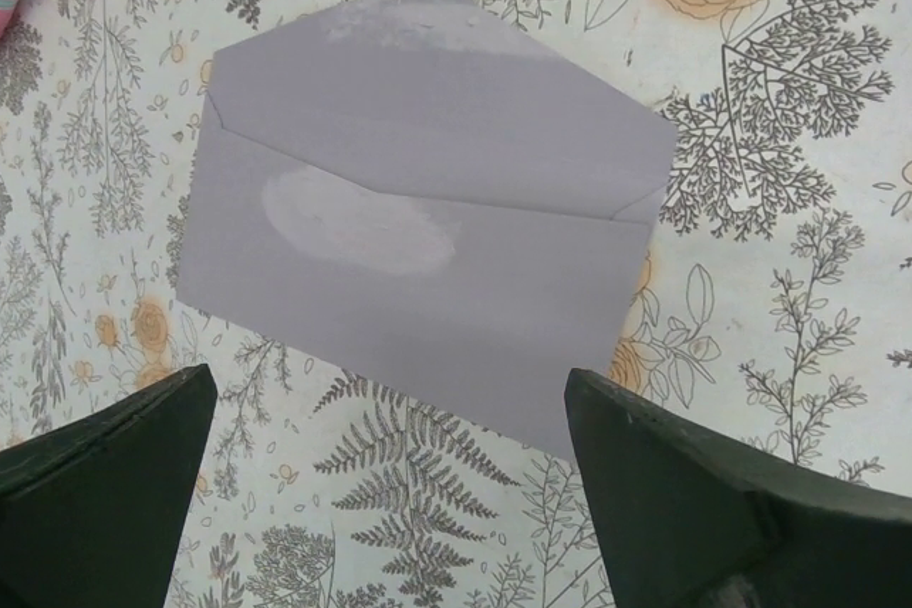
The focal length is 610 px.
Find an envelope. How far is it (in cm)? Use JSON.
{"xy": [429, 186], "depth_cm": 25.2}
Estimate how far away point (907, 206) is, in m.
0.179
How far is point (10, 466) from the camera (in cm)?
8.5
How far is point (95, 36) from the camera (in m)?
0.337
